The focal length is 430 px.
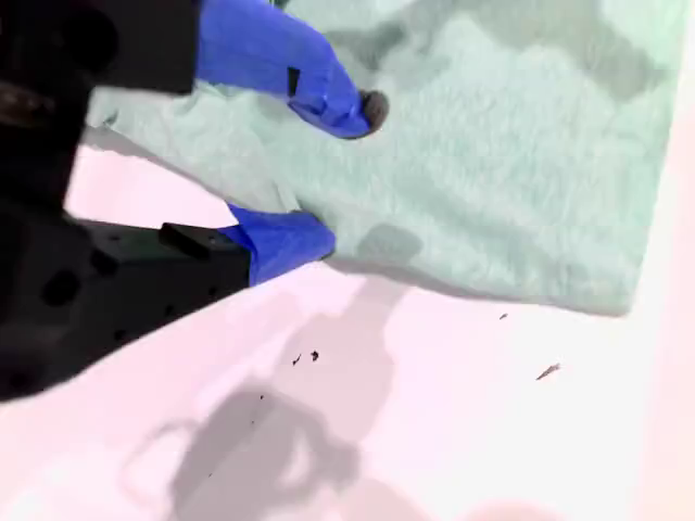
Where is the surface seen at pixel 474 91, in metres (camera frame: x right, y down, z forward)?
(0.030, -0.042, 0.103)

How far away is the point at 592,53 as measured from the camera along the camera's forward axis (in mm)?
94

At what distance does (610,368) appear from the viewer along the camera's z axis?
9.4 centimetres

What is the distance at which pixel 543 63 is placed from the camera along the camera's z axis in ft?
0.321

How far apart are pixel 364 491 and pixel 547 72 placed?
11.3 cm

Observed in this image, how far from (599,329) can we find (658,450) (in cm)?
2.6

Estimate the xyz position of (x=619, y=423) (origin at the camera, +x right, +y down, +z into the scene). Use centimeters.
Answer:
(5.8, 3.4, 9.1)

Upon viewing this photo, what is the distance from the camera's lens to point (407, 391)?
11.4 cm

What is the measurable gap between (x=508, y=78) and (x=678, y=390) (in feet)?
0.254

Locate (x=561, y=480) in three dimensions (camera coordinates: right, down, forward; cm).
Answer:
(4.6, 4.7, 9.3)

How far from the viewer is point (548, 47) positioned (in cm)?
9.7

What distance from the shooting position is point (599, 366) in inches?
3.74

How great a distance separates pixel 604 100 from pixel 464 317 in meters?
0.059

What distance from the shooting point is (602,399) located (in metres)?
0.093

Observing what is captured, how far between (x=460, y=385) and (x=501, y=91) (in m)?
0.072

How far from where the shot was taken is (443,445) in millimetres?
106

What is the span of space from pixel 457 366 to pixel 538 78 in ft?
0.235

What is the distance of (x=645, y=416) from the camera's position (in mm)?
89
